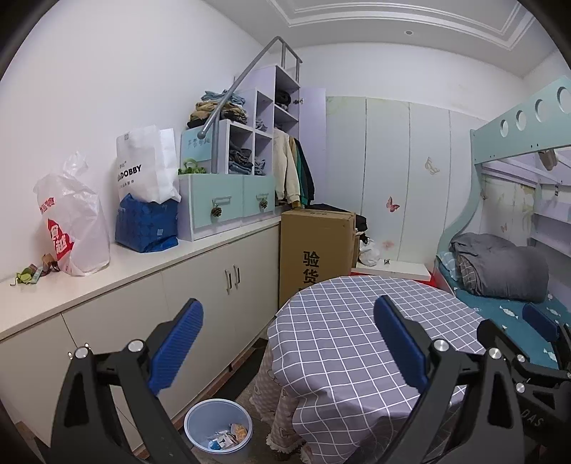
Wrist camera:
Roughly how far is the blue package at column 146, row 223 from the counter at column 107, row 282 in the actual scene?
Around 0.318m
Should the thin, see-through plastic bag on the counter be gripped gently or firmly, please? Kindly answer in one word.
Gently
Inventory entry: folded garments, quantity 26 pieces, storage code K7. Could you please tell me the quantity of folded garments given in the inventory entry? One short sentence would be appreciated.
The entry lists 26 pieces.
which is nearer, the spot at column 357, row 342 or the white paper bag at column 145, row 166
The spot at column 357, row 342
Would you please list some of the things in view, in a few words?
Bags, counter, clothes, cardboard box, pillow, basin
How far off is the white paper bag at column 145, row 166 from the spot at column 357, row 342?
Around 0.910m
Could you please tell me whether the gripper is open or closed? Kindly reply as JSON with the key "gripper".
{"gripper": "open"}
